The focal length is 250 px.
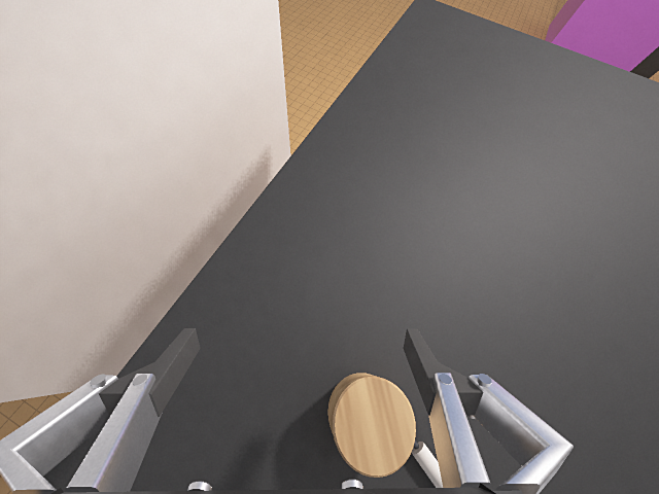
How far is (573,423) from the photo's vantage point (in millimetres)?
190

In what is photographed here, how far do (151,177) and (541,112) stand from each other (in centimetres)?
62.6

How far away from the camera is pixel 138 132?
41.0 centimetres

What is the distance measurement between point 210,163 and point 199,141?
0.067 m

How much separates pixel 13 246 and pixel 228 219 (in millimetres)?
467

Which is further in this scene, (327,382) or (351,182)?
(351,182)

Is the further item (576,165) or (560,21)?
(560,21)

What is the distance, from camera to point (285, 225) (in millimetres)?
235

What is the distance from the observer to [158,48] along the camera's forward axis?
1.242ft

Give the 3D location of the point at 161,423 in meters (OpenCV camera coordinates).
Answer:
(-0.113, 0.118, 0.169)

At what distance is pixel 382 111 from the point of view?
306mm

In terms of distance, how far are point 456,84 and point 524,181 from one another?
162mm

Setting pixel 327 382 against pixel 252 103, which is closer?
pixel 327 382

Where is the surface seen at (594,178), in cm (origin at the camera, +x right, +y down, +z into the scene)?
(30.6, -7.9, 29.1)

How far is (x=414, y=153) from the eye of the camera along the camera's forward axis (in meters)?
0.283

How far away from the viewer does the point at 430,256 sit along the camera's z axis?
234 mm

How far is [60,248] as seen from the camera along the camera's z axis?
15.18 inches
